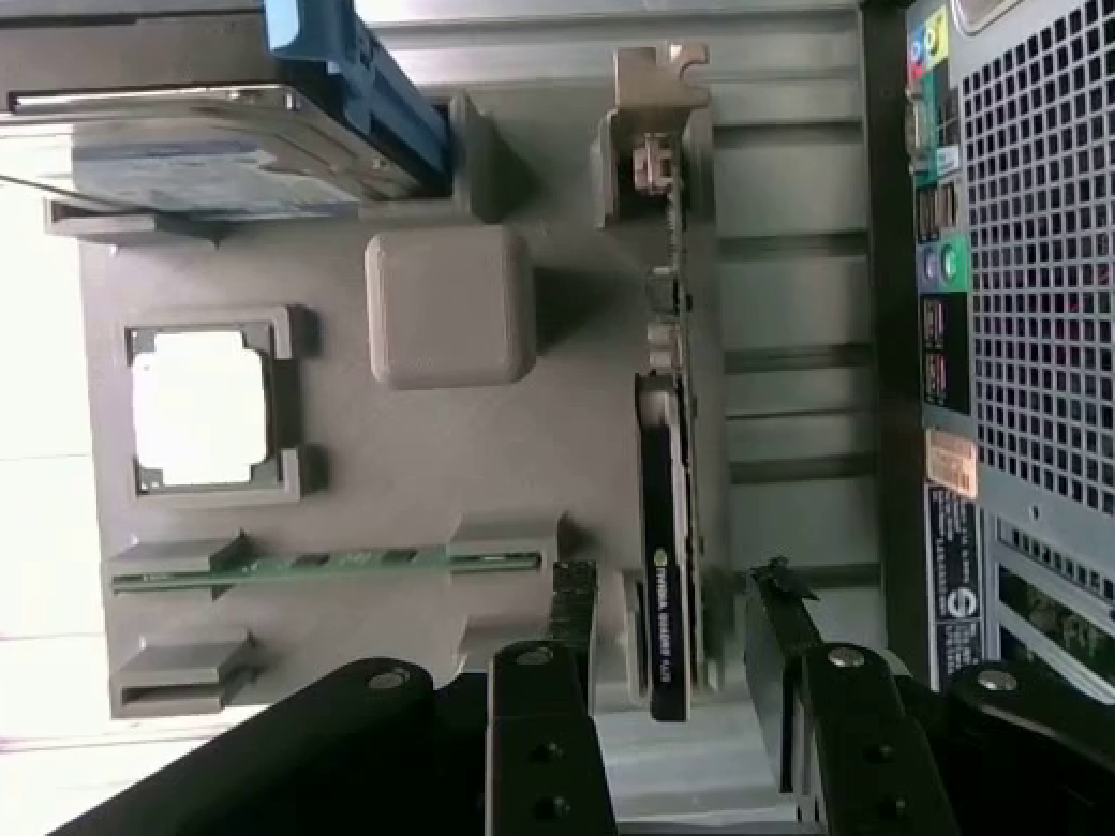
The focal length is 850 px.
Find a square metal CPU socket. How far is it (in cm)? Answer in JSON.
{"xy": [217, 444], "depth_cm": 27.2}
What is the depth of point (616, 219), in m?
0.288
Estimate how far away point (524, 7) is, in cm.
29.5
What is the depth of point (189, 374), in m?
0.271
